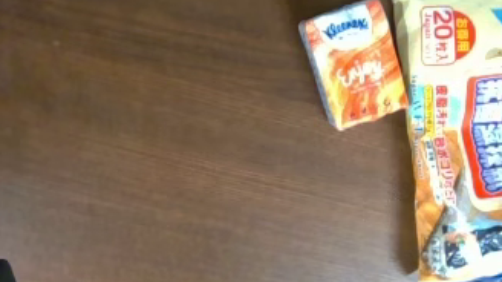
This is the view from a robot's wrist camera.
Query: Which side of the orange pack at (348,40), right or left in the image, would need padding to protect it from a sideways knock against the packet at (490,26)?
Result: right
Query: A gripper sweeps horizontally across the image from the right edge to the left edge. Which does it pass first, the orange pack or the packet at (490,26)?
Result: the packet
